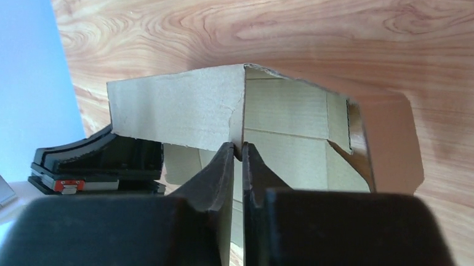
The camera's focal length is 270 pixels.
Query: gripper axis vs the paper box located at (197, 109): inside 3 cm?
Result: yes
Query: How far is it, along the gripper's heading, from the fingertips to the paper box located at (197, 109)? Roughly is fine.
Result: about 1 in
